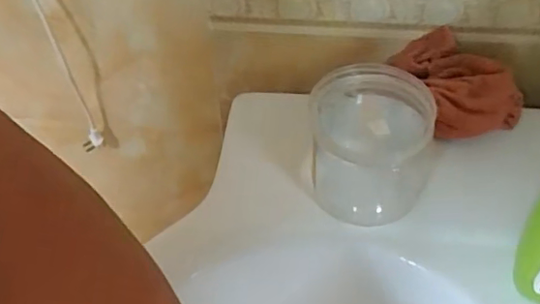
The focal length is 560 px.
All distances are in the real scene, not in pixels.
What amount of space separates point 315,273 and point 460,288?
0.124 meters

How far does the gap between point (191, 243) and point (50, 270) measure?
27.1 centimetres

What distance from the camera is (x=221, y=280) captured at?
1.630 feet

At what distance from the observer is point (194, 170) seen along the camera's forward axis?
0.977m

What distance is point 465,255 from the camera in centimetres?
48.2

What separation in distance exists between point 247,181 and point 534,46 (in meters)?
0.336

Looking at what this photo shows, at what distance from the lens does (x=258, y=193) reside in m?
0.527

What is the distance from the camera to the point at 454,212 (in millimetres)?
504

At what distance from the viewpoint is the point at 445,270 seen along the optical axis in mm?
481

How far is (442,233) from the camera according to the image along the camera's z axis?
489 mm

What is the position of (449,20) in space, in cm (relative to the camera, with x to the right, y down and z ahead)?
(18.7, -13.6, 58.0)

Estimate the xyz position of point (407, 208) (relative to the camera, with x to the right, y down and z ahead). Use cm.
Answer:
(12.8, 5.2, 51.7)

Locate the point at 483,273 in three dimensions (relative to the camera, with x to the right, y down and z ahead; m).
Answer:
(0.183, 0.104, 0.477)

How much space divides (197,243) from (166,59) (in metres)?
0.377

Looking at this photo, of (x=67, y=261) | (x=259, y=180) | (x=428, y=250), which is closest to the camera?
(x=67, y=261)

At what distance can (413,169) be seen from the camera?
530mm

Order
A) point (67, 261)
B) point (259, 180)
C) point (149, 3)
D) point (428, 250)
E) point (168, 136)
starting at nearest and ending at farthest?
point (67, 261), point (428, 250), point (259, 180), point (149, 3), point (168, 136)

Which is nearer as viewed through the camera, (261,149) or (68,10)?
(261,149)

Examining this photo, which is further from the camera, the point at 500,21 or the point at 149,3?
the point at 149,3

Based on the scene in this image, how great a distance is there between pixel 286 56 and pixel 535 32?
26.2 centimetres

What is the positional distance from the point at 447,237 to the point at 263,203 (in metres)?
0.167

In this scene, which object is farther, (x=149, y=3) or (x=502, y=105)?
(x=149, y=3)

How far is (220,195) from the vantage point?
0.530 meters
